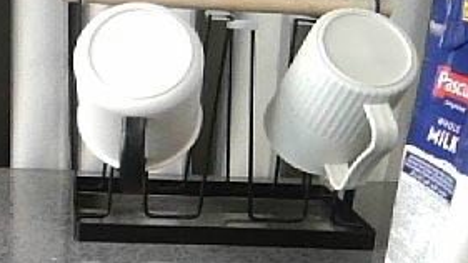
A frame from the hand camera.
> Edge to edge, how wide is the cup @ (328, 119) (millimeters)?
about 85 mm
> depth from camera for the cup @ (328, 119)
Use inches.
about 21.9 in
